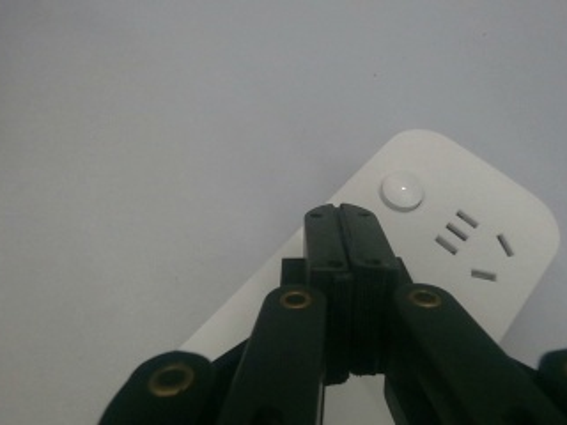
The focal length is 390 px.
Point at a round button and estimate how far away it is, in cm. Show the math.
Position in the image: (401, 190)
Opposite edges: (381, 192), (422, 192)
Apparent size = 422 - 381 = 41 px
True size: about 1.4 cm
Distance from the camera = focal length * true size / apparent size = 390 * 1.4 / 41 = 13.3 cm
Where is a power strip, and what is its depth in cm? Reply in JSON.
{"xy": [472, 231], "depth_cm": 12.7}
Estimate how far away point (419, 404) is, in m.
0.062
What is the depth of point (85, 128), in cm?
18.3
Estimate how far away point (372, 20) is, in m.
0.222
